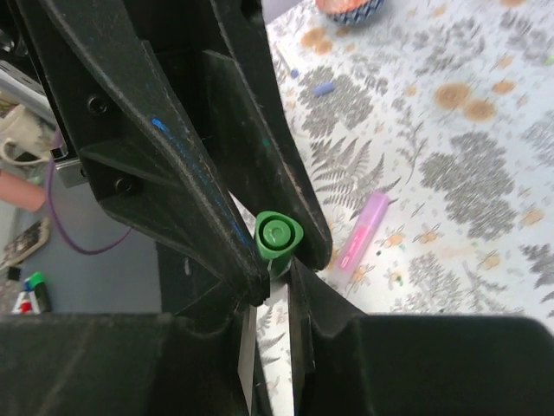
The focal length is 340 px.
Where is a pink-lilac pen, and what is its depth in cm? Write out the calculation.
Pixel: (372, 214)
Opposite edges: (337, 281), (383, 194)
Size in pixels = √((383 − 337)² + (281 − 194)²) = 98 px
True size ≈ 11.2 cm
Depth = focal length × true size / size in pixels = 340 × 11.2 / 98 = 38.9 cm
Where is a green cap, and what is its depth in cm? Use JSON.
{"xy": [278, 236], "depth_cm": 10.1}
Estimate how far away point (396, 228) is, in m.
0.39
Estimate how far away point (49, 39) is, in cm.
9.4
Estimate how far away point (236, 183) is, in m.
0.14
